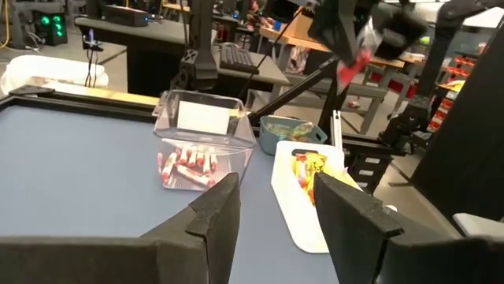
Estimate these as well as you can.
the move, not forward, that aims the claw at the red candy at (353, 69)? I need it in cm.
right 9.1 cm, then up 3.8 cm
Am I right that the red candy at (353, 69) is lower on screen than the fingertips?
no
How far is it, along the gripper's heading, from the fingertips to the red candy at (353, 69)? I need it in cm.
17.4 cm
